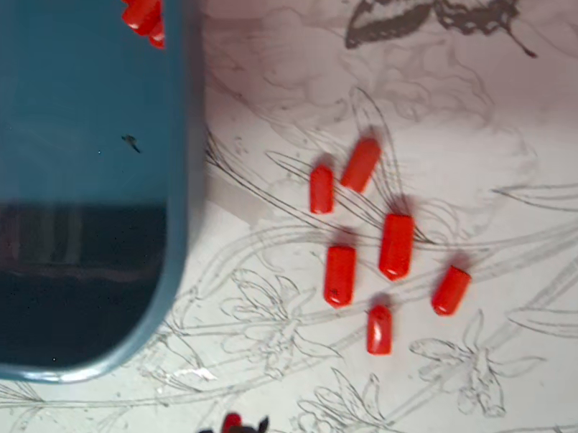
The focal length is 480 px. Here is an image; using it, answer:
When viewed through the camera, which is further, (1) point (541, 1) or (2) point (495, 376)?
(2) point (495, 376)

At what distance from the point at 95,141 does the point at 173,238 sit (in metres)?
0.089

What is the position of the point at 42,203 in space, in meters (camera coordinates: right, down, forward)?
(-0.114, -0.006, 0.209)

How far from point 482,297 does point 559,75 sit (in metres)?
0.080

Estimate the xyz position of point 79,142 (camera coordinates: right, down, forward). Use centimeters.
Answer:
(-9.4, -3.1, 20.2)

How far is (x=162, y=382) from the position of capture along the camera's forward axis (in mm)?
219

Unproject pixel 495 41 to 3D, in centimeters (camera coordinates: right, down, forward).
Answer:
(7.3, -6.0, 18.5)

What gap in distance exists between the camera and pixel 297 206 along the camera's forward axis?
20.1 cm

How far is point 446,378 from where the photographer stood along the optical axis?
206 millimetres

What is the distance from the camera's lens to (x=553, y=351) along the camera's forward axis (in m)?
0.200

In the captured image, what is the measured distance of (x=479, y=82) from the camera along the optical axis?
0.616 feet

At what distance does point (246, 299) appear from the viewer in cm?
20.9

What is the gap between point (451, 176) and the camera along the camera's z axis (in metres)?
0.194

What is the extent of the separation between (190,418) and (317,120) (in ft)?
0.445

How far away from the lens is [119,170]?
0.664 feet

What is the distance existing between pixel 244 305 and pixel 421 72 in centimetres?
11.2

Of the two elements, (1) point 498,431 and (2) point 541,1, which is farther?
(1) point 498,431

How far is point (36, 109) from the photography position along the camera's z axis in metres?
0.202

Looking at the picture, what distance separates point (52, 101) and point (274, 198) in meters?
0.106

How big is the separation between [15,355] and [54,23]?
129 millimetres

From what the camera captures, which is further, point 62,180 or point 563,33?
point 62,180
